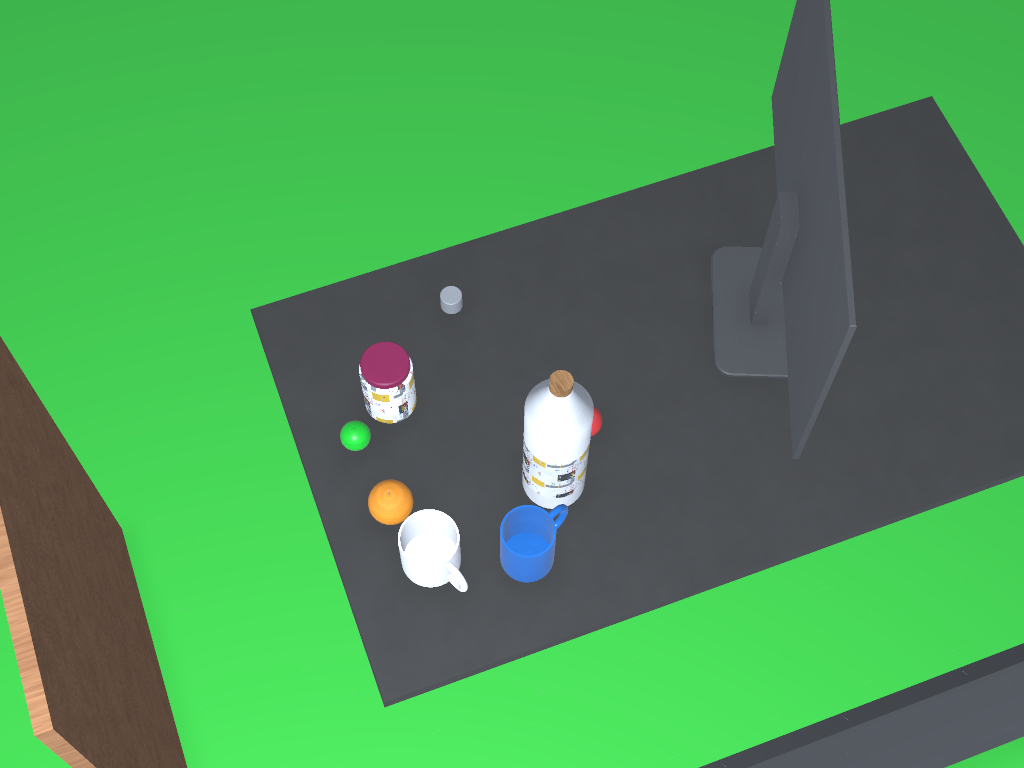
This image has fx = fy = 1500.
The distance of the monitor at column 794, row 241 from the cylinder at column 451, row 299 is about 0.51 metres.
The width of the mug at column 529, row 540 is 0.08 metres.
From the lens, the mug at column 529, row 540 is about 2.07 metres away.
